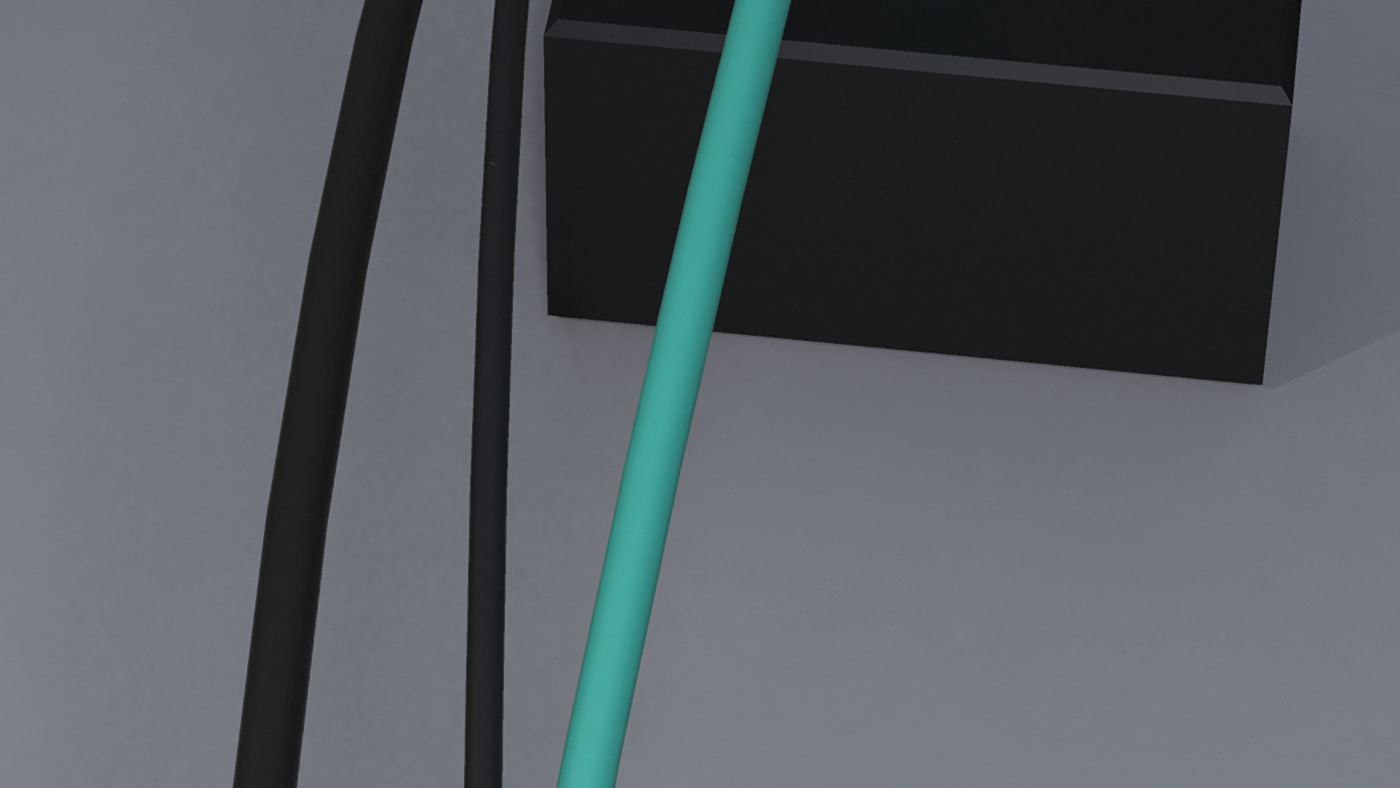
The spot at pixel x=110, y=556 is how far from the camera?
about 86.9 cm

For this image, determine the depth of the spot at pixel x=579, y=282.
about 90.1 cm

Determine the distance from the spot at pixel x=110, y=556 to the spot at pixel x=1394, y=687.
about 19.9 cm

